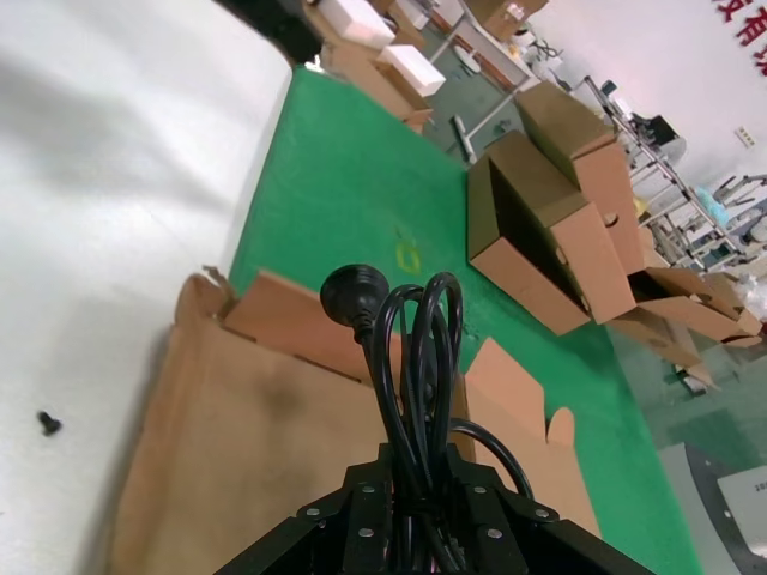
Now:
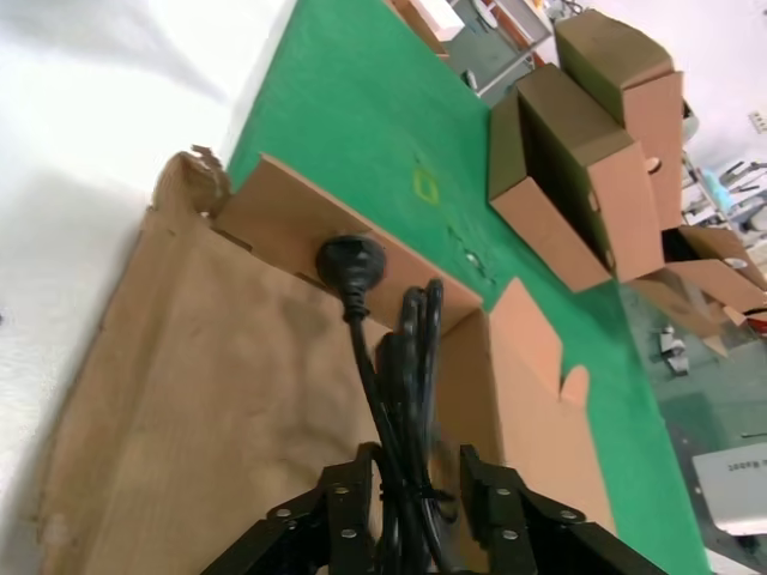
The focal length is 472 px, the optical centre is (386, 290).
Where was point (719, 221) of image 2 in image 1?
[718, 236]
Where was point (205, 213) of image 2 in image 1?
[215, 315]
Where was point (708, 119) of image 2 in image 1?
[695, 139]
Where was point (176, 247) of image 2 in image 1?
[193, 351]
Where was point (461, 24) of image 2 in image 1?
[442, 78]
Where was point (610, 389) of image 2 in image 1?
[599, 425]
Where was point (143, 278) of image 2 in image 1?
[170, 384]
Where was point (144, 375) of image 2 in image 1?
[173, 461]
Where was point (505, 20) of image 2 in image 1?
[487, 65]
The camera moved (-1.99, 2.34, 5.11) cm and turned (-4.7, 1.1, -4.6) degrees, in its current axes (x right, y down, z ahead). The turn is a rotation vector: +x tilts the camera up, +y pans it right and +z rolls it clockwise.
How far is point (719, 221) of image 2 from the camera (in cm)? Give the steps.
In image 1: (718, 236)
Lens distortion: small
Corrected for the turn = (718, 236) rotated by (4.7, -1.1, 4.6) degrees = (713, 224)
Disparity in x = 713 - 719 = -6 px, too small to triangulate
Estimated depth ~ 498.6 cm
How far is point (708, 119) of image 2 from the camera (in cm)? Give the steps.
In image 1: (695, 139)
Lens distortion: small
Corrected for the turn = (695, 139) rotated by (4.7, -1.1, 4.6) degrees = (703, 123)
Disparity in x = 703 - 708 = -5 px, too small to triangulate
Estimated depth ~ 468.7 cm
